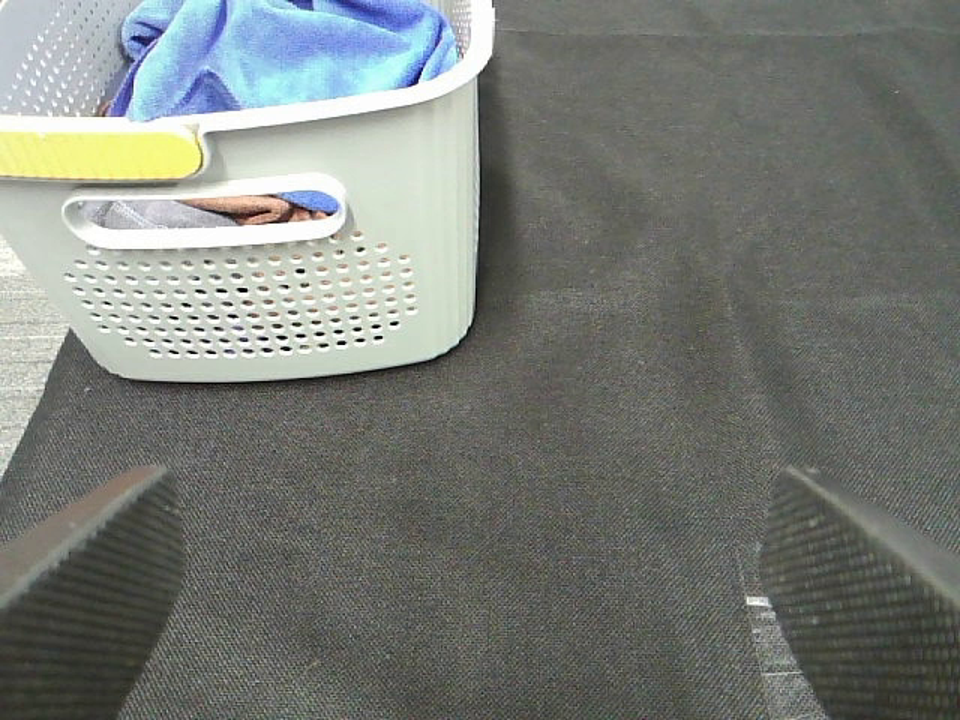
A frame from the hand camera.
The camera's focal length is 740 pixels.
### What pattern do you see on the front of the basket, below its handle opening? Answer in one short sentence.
It has rows of small holes.

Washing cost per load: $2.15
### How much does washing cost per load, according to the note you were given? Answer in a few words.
$2.15 per load

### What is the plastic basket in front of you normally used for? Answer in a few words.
Holding laundry

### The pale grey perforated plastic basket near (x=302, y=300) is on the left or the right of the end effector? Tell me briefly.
Left, no doubt.

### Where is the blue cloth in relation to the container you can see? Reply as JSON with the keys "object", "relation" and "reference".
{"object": "blue cloth", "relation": "in", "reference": "basket"}

